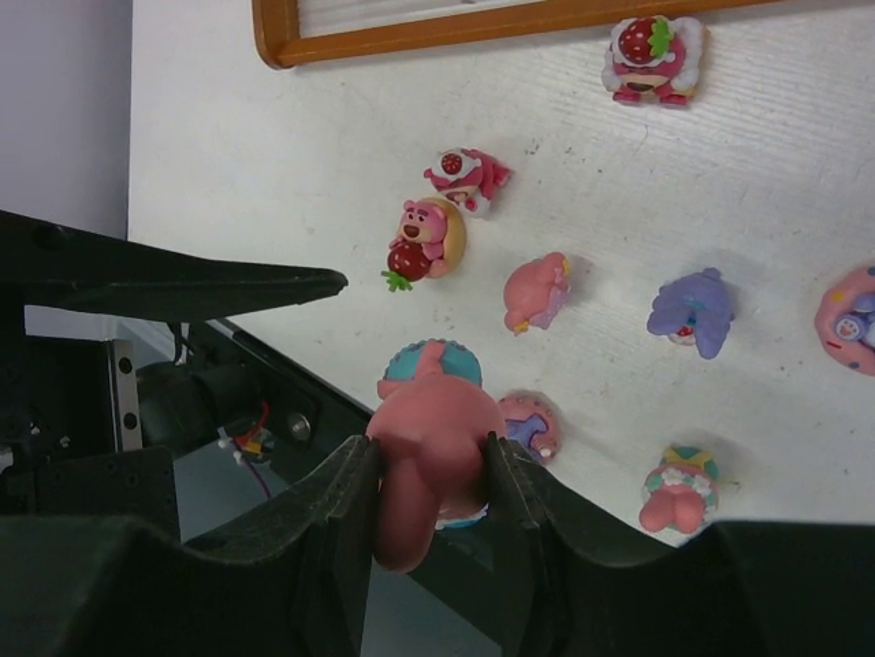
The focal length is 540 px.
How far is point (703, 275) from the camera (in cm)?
32.3
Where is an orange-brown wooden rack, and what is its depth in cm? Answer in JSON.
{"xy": [283, 48], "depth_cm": 42.9}
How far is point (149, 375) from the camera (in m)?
0.481
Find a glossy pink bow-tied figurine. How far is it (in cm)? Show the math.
Location: (432, 423)
Edge pixels: (402, 569), (449, 373)
Apparent size = √((449 − 402)² + (569 − 373)²) = 202 px
Physical size ≈ 5.6 cm
Depth = focal length × physical size / apparent size = 540 × 5.6 / 202 = 15.0 cm
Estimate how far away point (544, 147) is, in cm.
36.4
